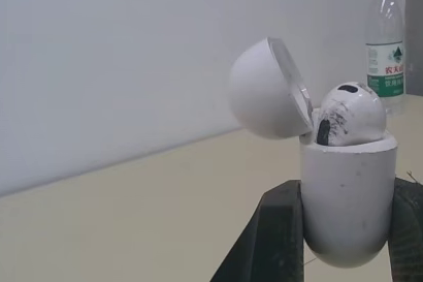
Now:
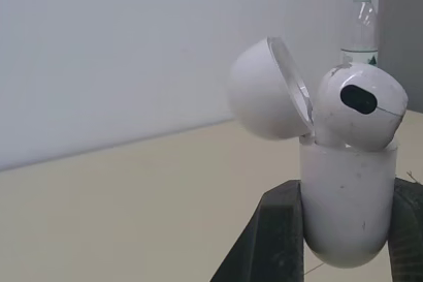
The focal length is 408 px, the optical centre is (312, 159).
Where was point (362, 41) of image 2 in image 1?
[386, 34]
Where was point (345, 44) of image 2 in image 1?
[368, 39]
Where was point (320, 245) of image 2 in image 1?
on the gripper
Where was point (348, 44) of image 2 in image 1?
[371, 39]
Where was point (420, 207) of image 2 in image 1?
on the gripper
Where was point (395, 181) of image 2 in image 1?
on the gripper
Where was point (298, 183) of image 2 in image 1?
on the gripper
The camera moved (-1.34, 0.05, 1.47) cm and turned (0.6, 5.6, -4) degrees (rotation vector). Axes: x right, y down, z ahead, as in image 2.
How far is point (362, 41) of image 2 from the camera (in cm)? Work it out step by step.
Same point in image 1: (386, 34)
Lens distortion: small
With the camera's turn undone = (386, 34) rotated by (-0.6, -5.6, 4) degrees = (353, 44)
Parallax in x = 353 - 362 = -9 px, too small to triangulate
Depth by eye ≈ 69.8 cm
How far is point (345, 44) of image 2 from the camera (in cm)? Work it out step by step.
Same point in image 1: (368, 39)
Lens distortion: small
With the camera's turn undone = (368, 39) rotated by (-0.6, -5.6, 4) degrees = (336, 48)
Parallax in x = 336 - 345 = -9 px, too small to triangulate
Depth by eye ≈ 71.3 cm
